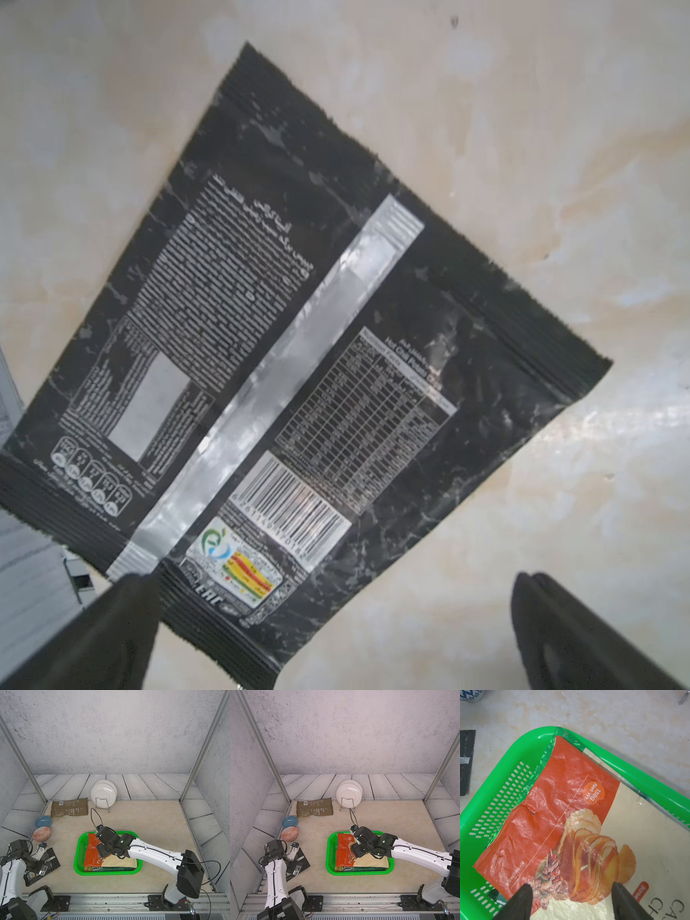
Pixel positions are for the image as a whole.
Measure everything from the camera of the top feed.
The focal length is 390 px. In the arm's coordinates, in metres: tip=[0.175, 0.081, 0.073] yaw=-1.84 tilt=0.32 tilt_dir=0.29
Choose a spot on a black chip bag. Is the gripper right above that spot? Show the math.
Black chip bag: pixel (295, 358)
Where the gripper would land: (347, 468)
Gap right in the image ≈ -0.021 m
Gap up in the image ≈ 0.041 m
Image right, in the arm's axes = (cos(yaw), sin(yaw)) = (cos(-1.84), sin(-1.84)) = (-0.266, -0.964)
Image up, in the arm's axes = (-sin(yaw), cos(yaw)) = (0.964, -0.266)
Move = gap right · image right + gap up · image up = -0.021 · (-0.266, -0.964) + 0.041 · (0.964, -0.266) = (0.045, 0.009) m
Goal = tip + move = (0.175, 0.081) + (0.045, 0.009) = (0.220, 0.090) m
Distance to move = √(0.045² + 0.009²) = 0.046 m
Lined up (within 0.02 m)? 0.046 ≥ 0.02, so no
